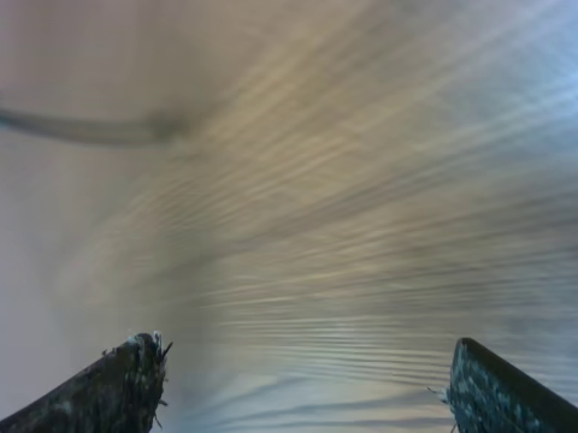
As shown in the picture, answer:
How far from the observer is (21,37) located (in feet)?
2.03

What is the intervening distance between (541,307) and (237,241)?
18.1 cm

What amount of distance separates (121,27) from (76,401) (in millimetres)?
337

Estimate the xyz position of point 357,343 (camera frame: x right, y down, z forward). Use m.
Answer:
(0.035, 0.064, 0.195)

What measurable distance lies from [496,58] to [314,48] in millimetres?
81

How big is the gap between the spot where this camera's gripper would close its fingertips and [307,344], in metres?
0.14

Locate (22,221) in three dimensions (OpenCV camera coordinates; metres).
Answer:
(-0.534, 0.011, 0.812)

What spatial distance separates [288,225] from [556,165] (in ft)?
0.44

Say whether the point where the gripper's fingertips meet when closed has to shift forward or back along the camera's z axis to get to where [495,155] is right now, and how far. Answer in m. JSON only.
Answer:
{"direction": "forward", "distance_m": 0.029}

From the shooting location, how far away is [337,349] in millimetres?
208

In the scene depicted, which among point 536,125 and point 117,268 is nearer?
point 536,125

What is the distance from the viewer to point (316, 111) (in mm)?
181

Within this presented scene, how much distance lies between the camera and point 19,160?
836 mm

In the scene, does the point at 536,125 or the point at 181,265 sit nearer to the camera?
the point at 536,125

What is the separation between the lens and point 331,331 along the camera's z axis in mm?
208

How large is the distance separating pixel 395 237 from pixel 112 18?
1.028 feet

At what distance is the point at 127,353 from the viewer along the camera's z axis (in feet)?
0.27

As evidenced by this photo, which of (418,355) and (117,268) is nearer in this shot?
(418,355)

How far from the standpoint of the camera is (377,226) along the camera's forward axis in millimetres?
169

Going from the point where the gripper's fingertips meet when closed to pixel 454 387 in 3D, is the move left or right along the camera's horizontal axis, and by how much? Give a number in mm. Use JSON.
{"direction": "right", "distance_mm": 35}

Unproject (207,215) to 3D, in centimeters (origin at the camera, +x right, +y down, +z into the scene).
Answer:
(-5.8, 0.0, 28.5)

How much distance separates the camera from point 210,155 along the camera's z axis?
263mm

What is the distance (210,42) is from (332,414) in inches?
9.06

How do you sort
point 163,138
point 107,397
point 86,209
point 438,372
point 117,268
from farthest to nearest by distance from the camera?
point 86,209
point 117,268
point 163,138
point 438,372
point 107,397

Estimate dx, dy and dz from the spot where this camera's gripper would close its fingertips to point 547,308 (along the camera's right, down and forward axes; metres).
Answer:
(0.079, -0.004, 0.027)

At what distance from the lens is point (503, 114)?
0.12m

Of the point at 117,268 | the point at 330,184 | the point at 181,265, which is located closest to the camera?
the point at 330,184
